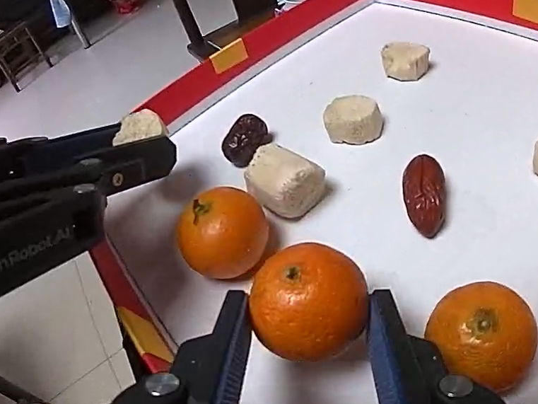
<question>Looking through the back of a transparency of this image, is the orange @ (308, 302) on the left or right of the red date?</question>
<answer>right</answer>
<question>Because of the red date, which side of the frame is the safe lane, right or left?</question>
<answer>left</answer>
